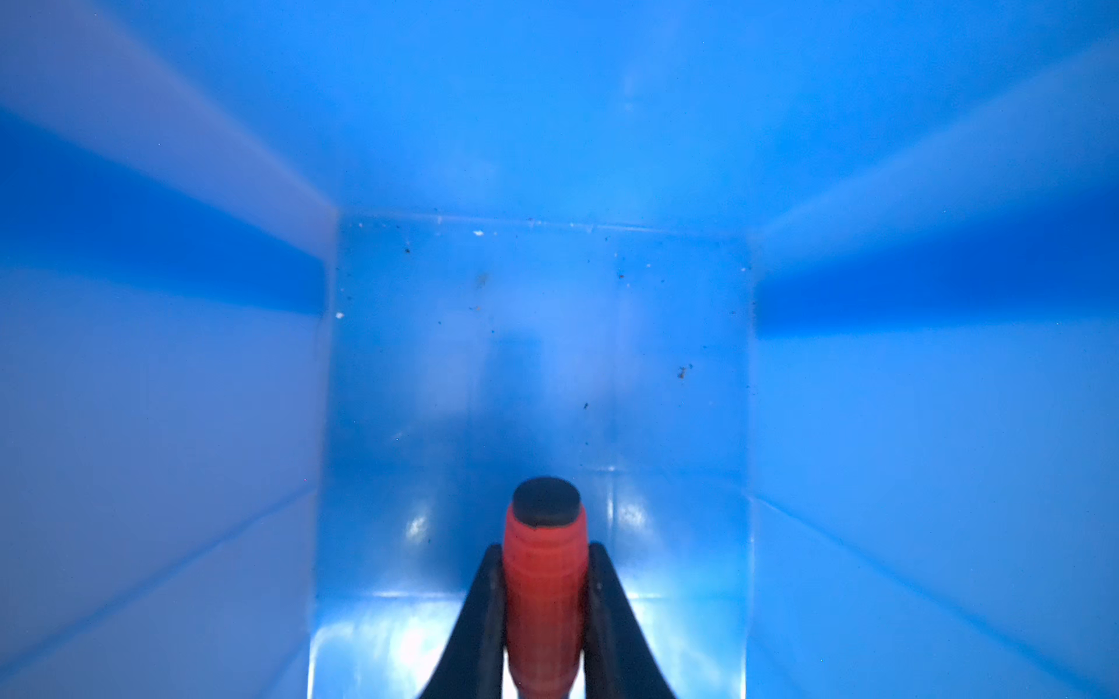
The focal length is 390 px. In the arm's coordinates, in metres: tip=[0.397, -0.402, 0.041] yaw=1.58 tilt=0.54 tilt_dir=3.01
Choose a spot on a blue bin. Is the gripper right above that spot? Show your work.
Blue bin: at (708, 260)
Spot straight below the gripper: (547, 569)
Error right in the image ≈ 0.051 m
Error up in the image ≈ 0.076 m
Image right, in the arm's axes = (cos(yaw), sin(yaw)) = (cos(1.58), sin(1.58)) = (-0.009, 1.000)
Image up, in the arm's axes = (-sin(yaw), cos(yaw)) = (-1.000, -0.009)
Move = error right × image right + error up × image up = 0.051 × (-0.009, 1.000) + 0.076 × (-1.000, -0.009) = (-0.076, 0.050) m
Goal = tip + move = (0.397, -0.402) + (-0.076, 0.050) = (0.321, -0.352) m
Distance to move = √((-0.076)² + 0.050²) = 0.091 m
Lined up (within 0.02 m)? 0.091 ≥ 0.02, so no
